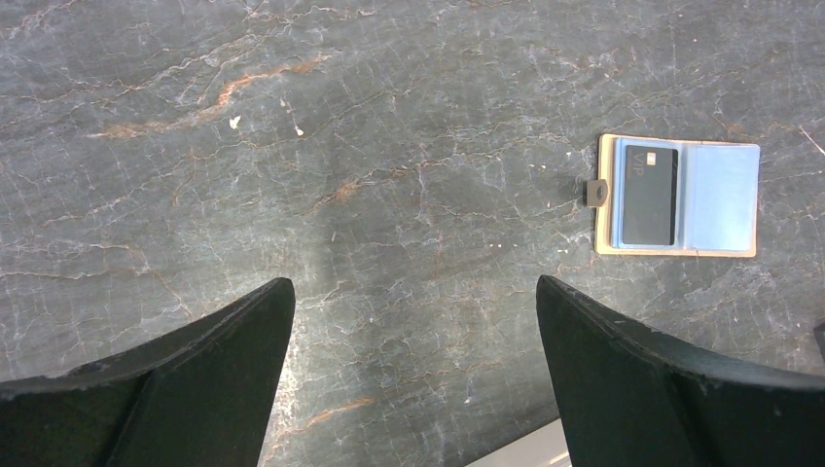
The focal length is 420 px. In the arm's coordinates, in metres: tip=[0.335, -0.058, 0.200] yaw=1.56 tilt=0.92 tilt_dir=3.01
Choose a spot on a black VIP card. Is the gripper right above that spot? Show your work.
Black VIP card: pixel (651, 162)
Where the gripper would land: (379, 264)
Offset right in the image ≈ 0.237 m
Offset up in the image ≈ 0.086 m
Image right, in the arm's axes = (cos(yaw), sin(yaw)) = (cos(1.56), sin(1.56)) = (0.011, 1.000)
Image up, in the arm's axes = (-sin(yaw), cos(yaw)) = (-1.000, 0.011)
Move = offset right × image right + offset up × image up = 0.237 × (0.011, 1.000) + 0.086 × (-1.000, 0.011) = (-0.083, 0.238) m
New position = tip + move = (0.335, -0.058) + (-0.083, 0.238) = (0.252, 0.180) m
Length of the move = √((-0.083)² + 0.238²) = 0.252 m
Lined up (within 0.02 m)? 0.252 ≥ 0.02, so no
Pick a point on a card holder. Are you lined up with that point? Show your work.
Card holder: pixel (674, 204)
Where the gripper would land: (379, 264)
Offset right in the image ≈ 0.261 m
Offset up in the image ≈ 0.050 m
Image right, in the arm's axes = (cos(yaw), sin(yaw)) = (cos(1.56), sin(1.56)) = (0.011, 1.000)
Image up, in the arm's axes = (-sin(yaw), cos(yaw)) = (-1.000, 0.011)
Move = offset right × image right + offset up × image up = 0.261 × (0.011, 1.000) + 0.050 × (-1.000, 0.011) = (-0.047, 0.262) m
New position = tip + move = (0.335, -0.058) + (-0.047, 0.262) = (0.288, 0.204) m
Length of the move = √((-0.047)² + 0.262²) = 0.266 m
Lined up (within 0.02 m)? 0.266 ≥ 0.02, so no
